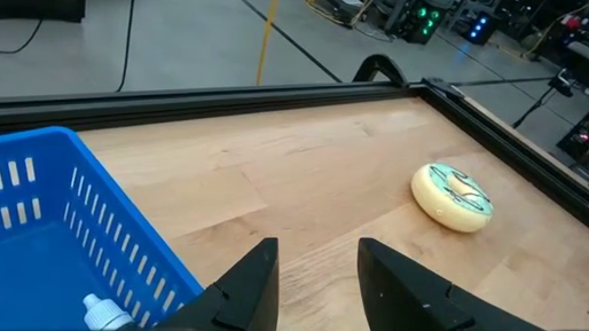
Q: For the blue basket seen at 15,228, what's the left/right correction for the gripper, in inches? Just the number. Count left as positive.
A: 5.9
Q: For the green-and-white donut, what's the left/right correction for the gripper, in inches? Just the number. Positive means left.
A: -5.8
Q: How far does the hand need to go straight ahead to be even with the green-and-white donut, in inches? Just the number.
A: 8.9
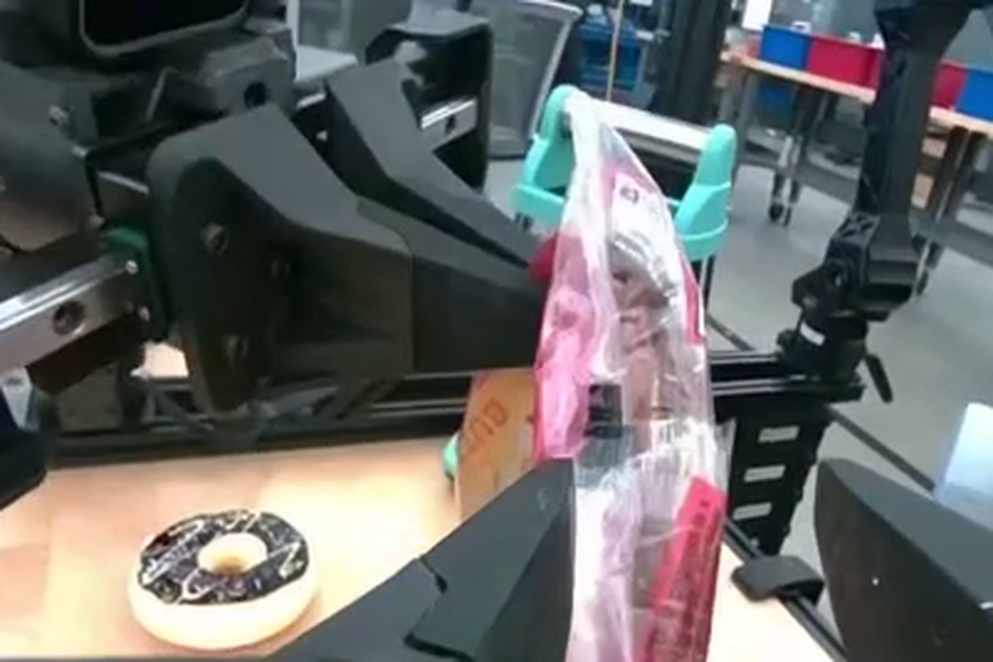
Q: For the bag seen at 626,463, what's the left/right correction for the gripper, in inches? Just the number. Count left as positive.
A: 0.4
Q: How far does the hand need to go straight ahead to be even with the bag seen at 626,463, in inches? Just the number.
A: 0.5
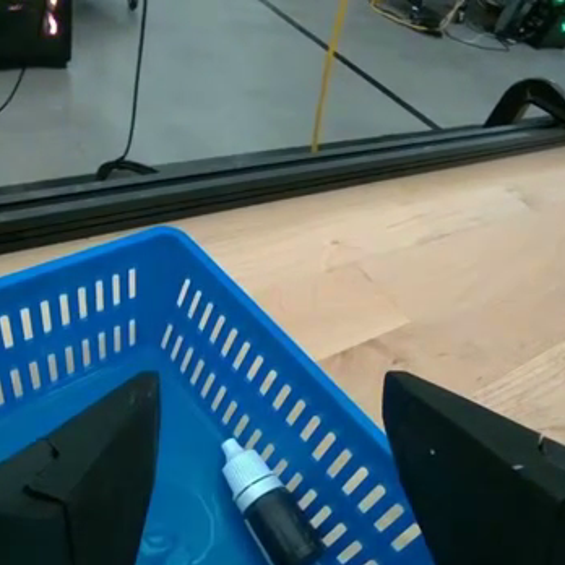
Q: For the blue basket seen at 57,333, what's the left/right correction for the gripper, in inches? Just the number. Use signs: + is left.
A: 2.8
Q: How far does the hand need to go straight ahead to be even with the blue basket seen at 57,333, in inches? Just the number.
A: 3.1
